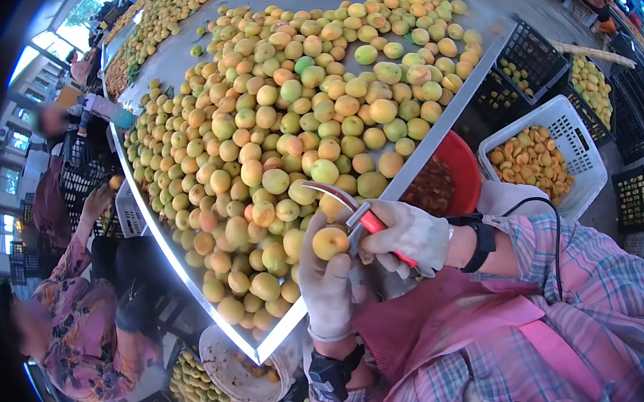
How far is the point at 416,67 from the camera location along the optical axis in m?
0.360

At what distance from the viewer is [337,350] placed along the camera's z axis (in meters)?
0.263

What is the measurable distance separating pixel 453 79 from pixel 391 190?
0.267m

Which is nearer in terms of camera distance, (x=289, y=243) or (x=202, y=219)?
(x=289, y=243)

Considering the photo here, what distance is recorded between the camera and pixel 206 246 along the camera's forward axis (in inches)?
17.65

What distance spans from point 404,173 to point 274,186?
210 millimetres

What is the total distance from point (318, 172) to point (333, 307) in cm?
20.1

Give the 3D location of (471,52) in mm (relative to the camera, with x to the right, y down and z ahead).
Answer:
(325, -346, 377)

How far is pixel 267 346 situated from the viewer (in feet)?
1.189

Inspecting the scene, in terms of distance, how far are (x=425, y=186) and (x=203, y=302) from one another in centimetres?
65.4

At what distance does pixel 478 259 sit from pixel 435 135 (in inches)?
8.72

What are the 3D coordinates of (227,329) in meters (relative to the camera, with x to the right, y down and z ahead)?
(-0.193, 0.248, 0.388)

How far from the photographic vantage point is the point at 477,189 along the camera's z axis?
0.509m

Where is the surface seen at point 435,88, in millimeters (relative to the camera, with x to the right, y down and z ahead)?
(197, -206, 353)

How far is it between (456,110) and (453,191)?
0.355m

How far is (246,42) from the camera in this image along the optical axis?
44.1cm

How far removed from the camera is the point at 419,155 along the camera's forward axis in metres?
0.354

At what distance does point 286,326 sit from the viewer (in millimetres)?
360

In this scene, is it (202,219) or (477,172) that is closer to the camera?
(202,219)

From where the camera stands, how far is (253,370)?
2.057 feet

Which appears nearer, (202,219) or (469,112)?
(202,219)

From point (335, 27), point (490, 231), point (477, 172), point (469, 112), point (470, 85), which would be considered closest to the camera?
point (490, 231)

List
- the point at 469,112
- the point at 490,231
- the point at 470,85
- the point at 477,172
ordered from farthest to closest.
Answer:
the point at 469,112
the point at 477,172
the point at 470,85
the point at 490,231
